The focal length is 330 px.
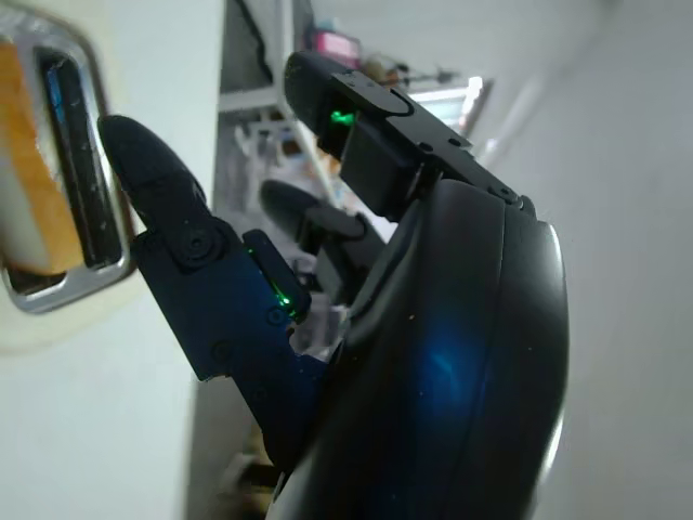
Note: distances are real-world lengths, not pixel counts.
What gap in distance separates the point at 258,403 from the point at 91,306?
0.558 feet

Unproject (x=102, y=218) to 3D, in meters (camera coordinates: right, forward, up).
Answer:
(-0.156, 0.215, 0.025)

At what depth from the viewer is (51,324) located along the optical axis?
16.0 cm

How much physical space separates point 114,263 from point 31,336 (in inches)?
2.79

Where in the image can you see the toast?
(18,163)

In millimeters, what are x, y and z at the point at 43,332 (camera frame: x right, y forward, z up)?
(-143, 157, -37)

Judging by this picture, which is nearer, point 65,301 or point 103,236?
point 65,301

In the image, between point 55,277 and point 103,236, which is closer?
point 55,277

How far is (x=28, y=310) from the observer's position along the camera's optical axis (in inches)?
5.98

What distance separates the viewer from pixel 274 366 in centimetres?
6.9

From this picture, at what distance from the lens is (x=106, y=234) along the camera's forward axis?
0.217 metres

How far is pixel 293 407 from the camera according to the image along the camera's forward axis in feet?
0.219

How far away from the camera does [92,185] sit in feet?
0.689

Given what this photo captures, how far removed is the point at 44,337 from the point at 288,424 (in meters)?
0.163

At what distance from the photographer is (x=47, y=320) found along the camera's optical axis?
158 millimetres

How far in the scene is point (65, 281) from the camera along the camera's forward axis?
17.7 centimetres

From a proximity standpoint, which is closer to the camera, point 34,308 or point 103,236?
point 34,308
